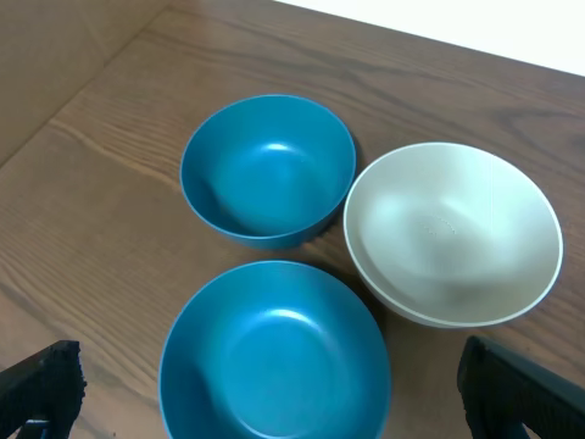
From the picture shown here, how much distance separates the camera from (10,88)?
45.6 centimetres

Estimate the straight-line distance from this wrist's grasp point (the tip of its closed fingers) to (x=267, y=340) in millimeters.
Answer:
267

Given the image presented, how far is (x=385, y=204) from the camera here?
0.402 meters

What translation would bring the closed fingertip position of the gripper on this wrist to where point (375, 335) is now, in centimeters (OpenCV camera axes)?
(6.8, 5.1, 19.9)

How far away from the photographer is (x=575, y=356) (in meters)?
0.340

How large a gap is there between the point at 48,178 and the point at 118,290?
0.627 ft

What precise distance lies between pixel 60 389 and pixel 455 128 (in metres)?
0.470

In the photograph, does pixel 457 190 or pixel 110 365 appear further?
pixel 457 190

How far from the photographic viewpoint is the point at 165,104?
514mm

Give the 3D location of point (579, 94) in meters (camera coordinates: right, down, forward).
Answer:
(0.328, -0.143, 0.476)

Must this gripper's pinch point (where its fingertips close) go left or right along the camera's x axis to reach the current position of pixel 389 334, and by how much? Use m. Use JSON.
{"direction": "right", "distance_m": 0.093}

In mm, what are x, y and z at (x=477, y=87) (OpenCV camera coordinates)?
(222, -160, 493)

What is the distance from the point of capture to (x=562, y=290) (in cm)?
36.7

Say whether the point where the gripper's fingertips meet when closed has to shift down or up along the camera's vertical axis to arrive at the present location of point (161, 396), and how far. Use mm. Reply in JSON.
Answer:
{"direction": "down", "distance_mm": 97}

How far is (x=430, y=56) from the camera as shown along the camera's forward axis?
523 mm

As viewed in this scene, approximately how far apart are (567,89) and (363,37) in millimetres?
252

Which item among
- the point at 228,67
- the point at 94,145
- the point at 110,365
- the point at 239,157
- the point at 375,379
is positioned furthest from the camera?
the point at 228,67

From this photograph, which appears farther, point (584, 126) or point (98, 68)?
point (98, 68)

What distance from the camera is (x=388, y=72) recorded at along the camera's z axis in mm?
515

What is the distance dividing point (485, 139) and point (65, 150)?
0.505 meters

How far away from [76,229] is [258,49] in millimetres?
343

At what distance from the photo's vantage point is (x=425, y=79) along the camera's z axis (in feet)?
1.655

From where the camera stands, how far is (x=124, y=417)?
1.080 ft

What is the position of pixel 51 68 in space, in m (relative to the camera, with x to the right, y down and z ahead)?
(-0.316, -0.198, 0.493)

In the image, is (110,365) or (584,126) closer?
(110,365)

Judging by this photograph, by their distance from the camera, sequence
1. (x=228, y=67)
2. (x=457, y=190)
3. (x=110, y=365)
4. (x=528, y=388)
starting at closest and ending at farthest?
(x=528, y=388)
(x=110, y=365)
(x=457, y=190)
(x=228, y=67)

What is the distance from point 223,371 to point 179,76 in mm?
398
